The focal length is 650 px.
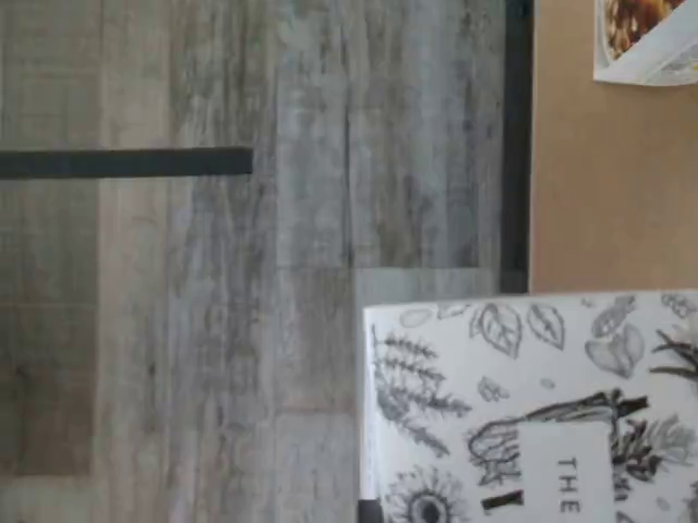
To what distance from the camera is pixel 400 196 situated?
439mm

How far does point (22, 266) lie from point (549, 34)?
36.0 cm

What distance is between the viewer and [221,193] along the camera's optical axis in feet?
1.442

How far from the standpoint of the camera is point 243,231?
0.438m

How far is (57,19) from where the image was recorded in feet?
1.458

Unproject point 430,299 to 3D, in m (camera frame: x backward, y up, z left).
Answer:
(-0.439, -0.017, -0.048)

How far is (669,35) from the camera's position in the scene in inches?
11.53

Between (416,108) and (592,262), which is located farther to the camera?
(416,108)

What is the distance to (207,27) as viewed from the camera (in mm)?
443

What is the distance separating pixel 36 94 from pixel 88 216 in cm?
8.9

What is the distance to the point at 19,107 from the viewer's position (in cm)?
44.2

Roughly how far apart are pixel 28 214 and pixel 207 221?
0.389 feet

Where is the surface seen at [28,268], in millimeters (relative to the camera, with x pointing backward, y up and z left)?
(-439, 3, 218)

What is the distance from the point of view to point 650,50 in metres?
0.312

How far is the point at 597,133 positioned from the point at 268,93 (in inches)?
8.29

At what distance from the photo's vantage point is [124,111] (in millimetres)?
442

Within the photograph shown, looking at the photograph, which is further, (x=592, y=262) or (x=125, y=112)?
(x=125, y=112)

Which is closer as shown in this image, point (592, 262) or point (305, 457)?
point (592, 262)

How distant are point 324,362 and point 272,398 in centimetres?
4.2

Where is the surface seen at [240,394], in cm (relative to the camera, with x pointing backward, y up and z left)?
(-43.5, -8.0, 7.8)

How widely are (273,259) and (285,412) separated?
0.101 meters
